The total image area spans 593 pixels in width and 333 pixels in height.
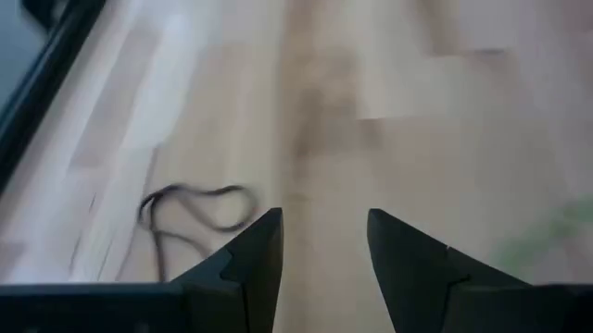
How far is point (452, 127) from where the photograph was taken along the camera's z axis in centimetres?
16.8

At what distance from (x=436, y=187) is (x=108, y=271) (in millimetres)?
193

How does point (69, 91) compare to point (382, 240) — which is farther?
point (69, 91)

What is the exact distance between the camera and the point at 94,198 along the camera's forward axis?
0.677 feet

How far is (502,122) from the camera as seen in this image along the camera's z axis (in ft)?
0.53

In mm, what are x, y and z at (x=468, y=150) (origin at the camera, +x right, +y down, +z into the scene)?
(91, -10, 160)

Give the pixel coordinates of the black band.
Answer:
[190,208]

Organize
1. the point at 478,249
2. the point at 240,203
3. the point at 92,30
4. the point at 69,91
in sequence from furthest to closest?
the point at 92,30 > the point at 69,91 > the point at 240,203 > the point at 478,249

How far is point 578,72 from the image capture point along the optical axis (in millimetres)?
165

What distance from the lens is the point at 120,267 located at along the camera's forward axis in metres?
0.18

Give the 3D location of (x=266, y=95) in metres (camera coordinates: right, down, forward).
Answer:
(-0.023, -0.052, 0.213)

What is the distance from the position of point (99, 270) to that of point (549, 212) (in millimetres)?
244

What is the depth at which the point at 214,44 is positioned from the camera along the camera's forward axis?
255 mm

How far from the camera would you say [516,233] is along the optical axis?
0.447 ft

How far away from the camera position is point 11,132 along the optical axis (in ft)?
0.80

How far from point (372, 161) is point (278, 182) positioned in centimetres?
5.6

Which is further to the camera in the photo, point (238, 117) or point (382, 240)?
point (238, 117)

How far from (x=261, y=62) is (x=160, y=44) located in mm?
113
